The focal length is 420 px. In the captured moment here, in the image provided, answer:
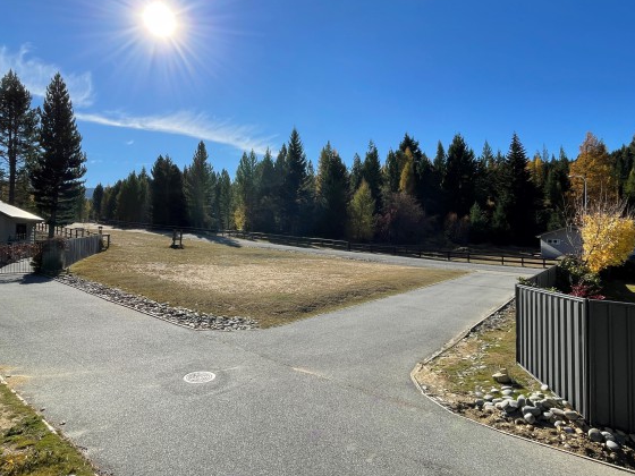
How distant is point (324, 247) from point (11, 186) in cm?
3410

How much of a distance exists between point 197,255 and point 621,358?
31312mm

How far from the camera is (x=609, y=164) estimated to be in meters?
66.1

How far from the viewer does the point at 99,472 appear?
438 cm

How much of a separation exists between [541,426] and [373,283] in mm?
14613

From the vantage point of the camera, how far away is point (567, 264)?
2228cm

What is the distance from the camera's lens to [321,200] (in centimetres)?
6026

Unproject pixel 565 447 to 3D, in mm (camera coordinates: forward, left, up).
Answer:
(5422, -3129, -2640)

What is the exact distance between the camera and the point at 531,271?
31248mm

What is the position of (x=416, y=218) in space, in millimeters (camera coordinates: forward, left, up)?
(61166, -14479, 2960)

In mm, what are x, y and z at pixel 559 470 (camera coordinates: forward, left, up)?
(4797, -2700, -2598)

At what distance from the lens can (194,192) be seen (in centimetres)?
6589

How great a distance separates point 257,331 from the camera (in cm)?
1127

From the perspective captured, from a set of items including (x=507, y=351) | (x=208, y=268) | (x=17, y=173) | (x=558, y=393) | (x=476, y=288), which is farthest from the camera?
(x=17, y=173)

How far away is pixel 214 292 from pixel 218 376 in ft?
31.1

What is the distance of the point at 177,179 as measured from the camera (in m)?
65.0

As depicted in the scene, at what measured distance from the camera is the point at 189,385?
7102 mm

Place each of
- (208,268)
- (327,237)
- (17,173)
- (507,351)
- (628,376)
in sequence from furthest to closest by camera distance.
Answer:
1. (327,237)
2. (17,173)
3. (208,268)
4. (507,351)
5. (628,376)

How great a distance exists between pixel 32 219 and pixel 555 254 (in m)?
54.0

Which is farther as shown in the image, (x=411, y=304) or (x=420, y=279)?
(x=420, y=279)

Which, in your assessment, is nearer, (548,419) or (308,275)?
(548,419)

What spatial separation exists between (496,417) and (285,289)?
493 inches

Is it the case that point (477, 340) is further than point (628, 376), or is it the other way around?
point (477, 340)
